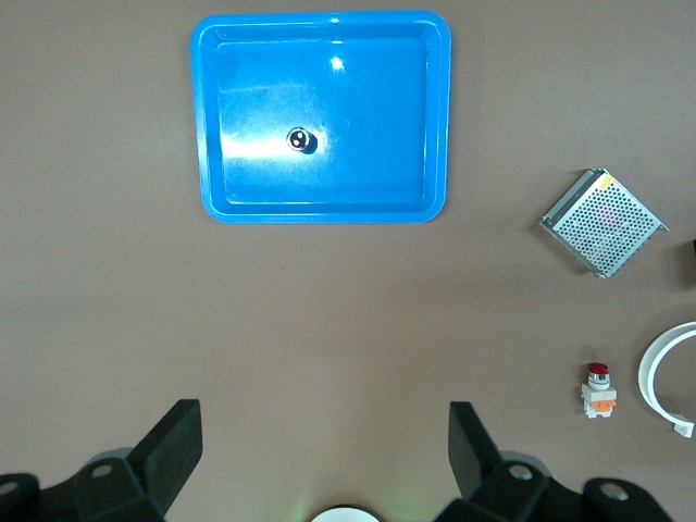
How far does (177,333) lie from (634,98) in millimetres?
732

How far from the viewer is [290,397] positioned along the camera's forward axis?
66.8 centimetres

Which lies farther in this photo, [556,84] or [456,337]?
[456,337]

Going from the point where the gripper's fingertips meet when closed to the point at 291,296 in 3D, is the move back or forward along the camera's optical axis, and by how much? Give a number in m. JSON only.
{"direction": "forward", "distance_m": 0.467}

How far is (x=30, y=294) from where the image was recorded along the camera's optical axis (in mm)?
642

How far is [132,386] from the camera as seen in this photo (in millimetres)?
672

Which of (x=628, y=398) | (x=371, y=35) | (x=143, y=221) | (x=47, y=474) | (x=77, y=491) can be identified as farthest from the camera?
(x=47, y=474)

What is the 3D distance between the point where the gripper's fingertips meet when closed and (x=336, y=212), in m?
0.432

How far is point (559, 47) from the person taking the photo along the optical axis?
21.57 inches

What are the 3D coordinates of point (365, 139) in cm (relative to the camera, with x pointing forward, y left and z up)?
(58.1, -2.0, 17.4)

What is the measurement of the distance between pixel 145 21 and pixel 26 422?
2.148ft

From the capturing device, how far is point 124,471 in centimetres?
10.5

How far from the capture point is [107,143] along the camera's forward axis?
591mm

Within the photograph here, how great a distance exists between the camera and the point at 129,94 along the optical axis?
1.889ft

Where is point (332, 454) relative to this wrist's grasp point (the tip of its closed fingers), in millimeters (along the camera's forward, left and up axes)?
(524, 21, -246)

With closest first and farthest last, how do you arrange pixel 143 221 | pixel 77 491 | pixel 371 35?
pixel 77 491
pixel 371 35
pixel 143 221

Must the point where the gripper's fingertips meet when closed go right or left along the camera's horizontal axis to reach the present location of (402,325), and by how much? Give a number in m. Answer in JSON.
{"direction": "right", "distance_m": 0.088}

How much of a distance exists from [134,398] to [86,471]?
65.9cm

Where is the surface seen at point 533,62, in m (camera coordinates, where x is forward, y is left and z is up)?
(0.552, -0.240, 0.269)

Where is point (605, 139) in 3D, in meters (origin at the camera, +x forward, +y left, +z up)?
(0.571, -0.347, 0.172)

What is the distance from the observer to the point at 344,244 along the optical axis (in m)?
0.612

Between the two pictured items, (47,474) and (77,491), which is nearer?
(77,491)

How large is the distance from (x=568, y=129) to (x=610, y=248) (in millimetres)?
170

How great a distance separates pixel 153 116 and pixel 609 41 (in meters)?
0.618

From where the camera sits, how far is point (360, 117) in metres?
0.575

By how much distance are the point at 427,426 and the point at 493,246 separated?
0.999 feet

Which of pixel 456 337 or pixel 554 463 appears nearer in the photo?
pixel 456 337
